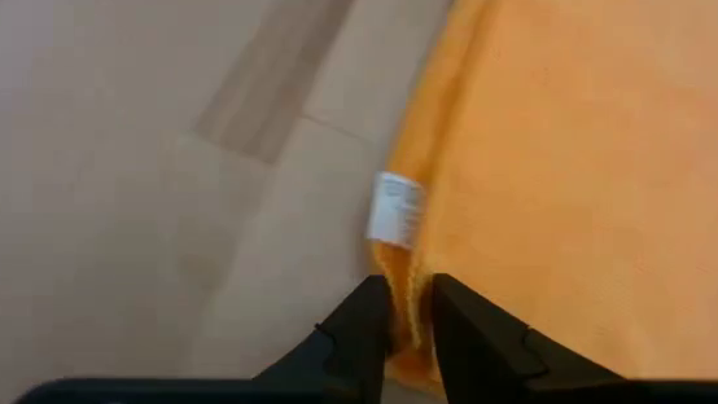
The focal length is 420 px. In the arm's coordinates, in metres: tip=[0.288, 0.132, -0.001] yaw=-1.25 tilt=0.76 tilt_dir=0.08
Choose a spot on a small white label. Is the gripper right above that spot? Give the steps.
Small white label: at (395, 211)
Spot straight below the gripper: (405, 291)
Error right in the image ≈ -0.001 m
Error up in the image ≈ 0.023 m
Image right, in the arm's axes = (cos(yaw), sin(yaw)) = (cos(-1.25), sin(-1.25)) = (0.315, -0.949)
Image up, in the arm's axes = (-sin(yaw), cos(yaw)) = (0.949, 0.315)
Move = error right * image right + error up * image up = -0.001 * (0.315, -0.949) + 0.023 * (0.949, 0.315) = (0.022, 0.008) m
Target = tip + move = (0.288, 0.132) + (0.022, 0.008) = (0.310, 0.140) m
Distance to move = sqrt(0.022^2 + 0.008^2) = 0.023 m
Lined up (within 0.02 m)? 0.023 >= 0.02, so no
